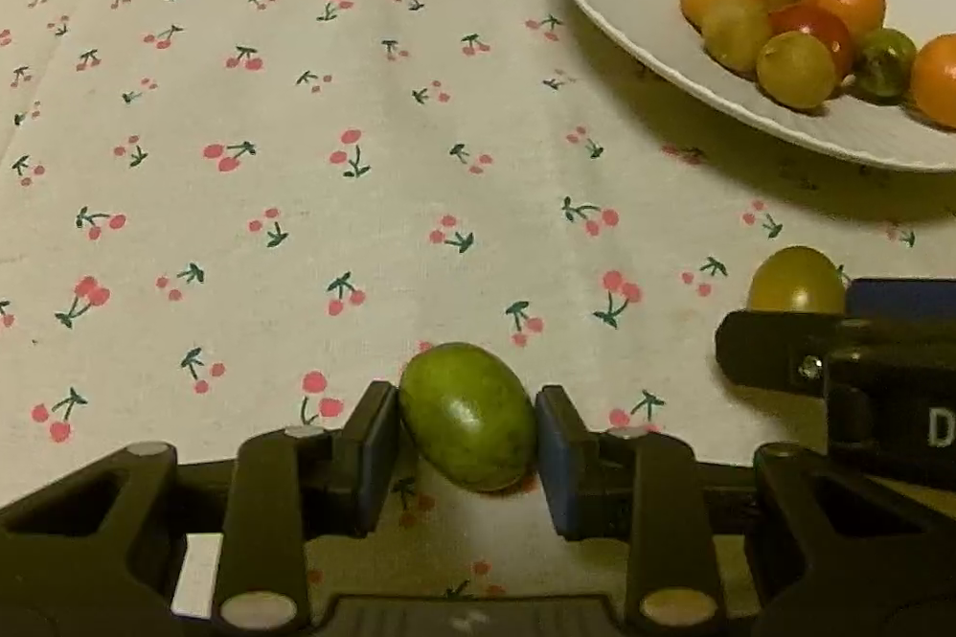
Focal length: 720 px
Prompt: Tell me if the green oval fruit at (468, 417) would slide into a 0.06 m opening without touching the sides. (yes/no)
Response: Yes.

Prompt: Which is nearer to us in this shot, the cherry-print cloth or the green oval fruit at (468, 417)?
Response: The green oval fruit.

